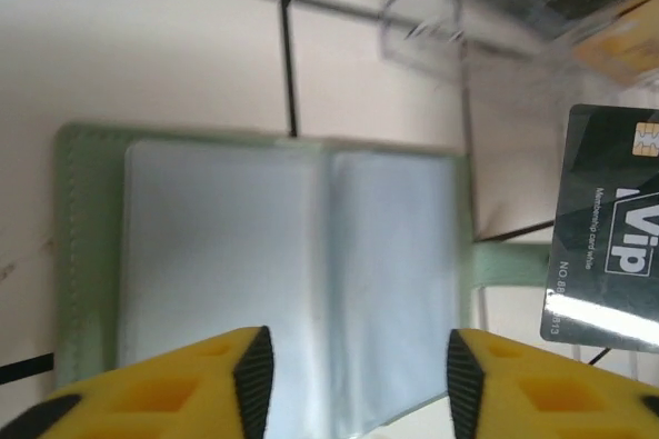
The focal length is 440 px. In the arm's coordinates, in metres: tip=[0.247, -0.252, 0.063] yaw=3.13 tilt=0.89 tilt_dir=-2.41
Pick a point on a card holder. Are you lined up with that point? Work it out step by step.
Card holder: at (268, 265)
Where the gripper would land if lowered vertically: (258, 318)
Gap right in the picture ≈ 0.004 m
Gap up in the picture ≈ 0.014 m
Picture right, in the arm's axes = (cos(yaw), sin(yaw)) = (cos(3.13), sin(3.13)) = (-1.000, 0.012)
Picture up, in the arm's axes = (-sin(yaw), cos(yaw)) = (-0.012, -1.000)
Move = gap right · picture right + gap up · picture up = 0.004 · (-1.000, 0.012) + 0.014 · (-0.012, -1.000) = (-0.004, -0.014) m
Target = tip + move = (0.247, -0.252) + (-0.004, -0.014) = (0.243, -0.266) m
Length of the move = √((-0.004)² + (-0.014)²) = 0.015 m
Lined up (within 0.02 m)? 0.015 < 0.02, so yes
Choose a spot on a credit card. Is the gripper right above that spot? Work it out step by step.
Credit card: at (629, 240)
Where the gripper would land if lowered vertically: (258, 318)
Gap right in the picture ≈ 0.109 m
Gap up in the picture ≈ 0.020 m
Picture right, in the arm's axes = (cos(yaw), sin(yaw)) = (cos(3.13), sin(3.13)) = (-1.000, 0.012)
Picture up, in the arm's axes = (-sin(yaw), cos(yaw)) = (-0.012, -1.000)
Move = gap right · picture right + gap up · picture up = 0.109 · (-1.000, 0.012) + 0.020 · (-0.012, -1.000) = (-0.109, -0.019) m
Target = tip + move = (0.247, -0.252) + (-0.109, -0.019) = (0.138, -0.271) m
Length of the move = √((-0.109)² + (-0.019)²) = 0.111 m
Lined up (within 0.02 m)? 0.111 ≥ 0.02, so no
